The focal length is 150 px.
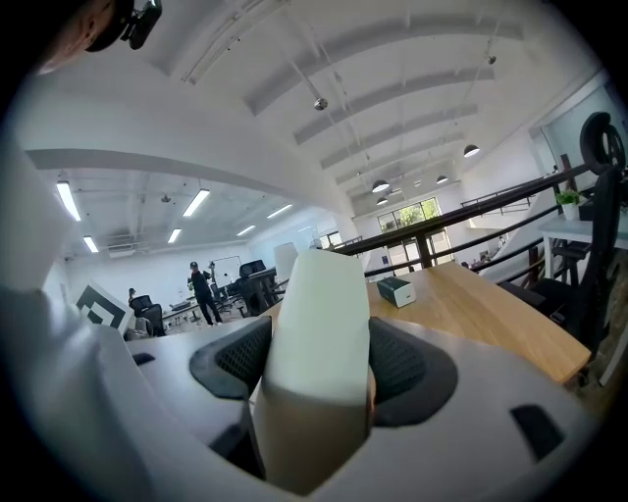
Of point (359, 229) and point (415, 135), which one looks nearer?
point (415, 135)

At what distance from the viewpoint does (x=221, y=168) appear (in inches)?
55.58

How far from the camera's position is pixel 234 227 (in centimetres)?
585.4

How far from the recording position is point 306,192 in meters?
3.23

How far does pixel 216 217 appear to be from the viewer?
4933 mm

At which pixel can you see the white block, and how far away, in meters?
(317, 363), 0.067 meters

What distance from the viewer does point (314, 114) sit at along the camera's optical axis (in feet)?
8.53

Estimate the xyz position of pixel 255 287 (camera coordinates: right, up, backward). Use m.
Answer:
(-0.664, -0.435, -1.539)

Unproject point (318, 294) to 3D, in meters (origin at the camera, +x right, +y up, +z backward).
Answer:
(0.002, -0.030, -0.094)

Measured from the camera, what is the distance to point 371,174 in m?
5.06

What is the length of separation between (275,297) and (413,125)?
209.62 inches

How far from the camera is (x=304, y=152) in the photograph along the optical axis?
143.72 inches

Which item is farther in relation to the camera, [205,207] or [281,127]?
[205,207]

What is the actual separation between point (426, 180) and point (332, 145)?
4198 mm

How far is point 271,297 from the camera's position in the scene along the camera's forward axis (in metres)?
1.50

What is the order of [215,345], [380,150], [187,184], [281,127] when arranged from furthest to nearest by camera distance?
[380,150]
[187,184]
[281,127]
[215,345]

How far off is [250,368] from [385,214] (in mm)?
6646

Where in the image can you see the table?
(472, 308)

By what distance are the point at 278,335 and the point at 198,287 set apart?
180.11 inches
